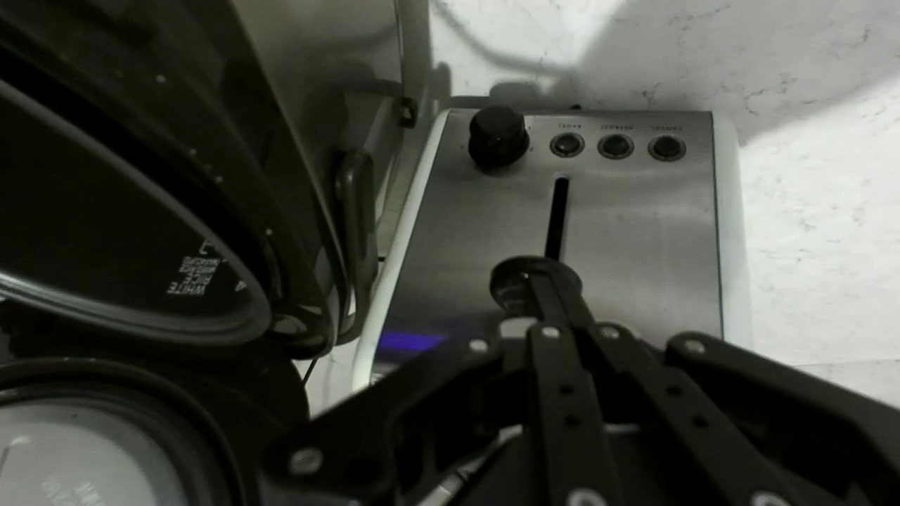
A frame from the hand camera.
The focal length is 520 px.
gripper opening for the black dial ... 2.9 cm.
lens-to-black dial distance ... 24.3 cm.
